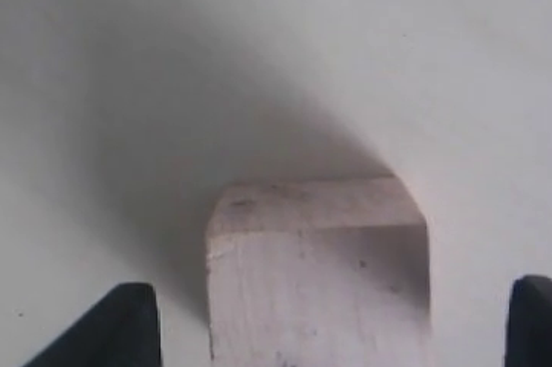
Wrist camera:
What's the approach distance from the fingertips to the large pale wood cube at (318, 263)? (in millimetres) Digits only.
10

